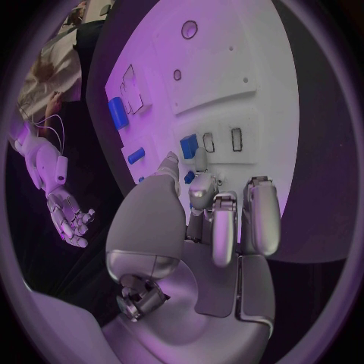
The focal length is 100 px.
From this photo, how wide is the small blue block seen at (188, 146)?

23 millimeters

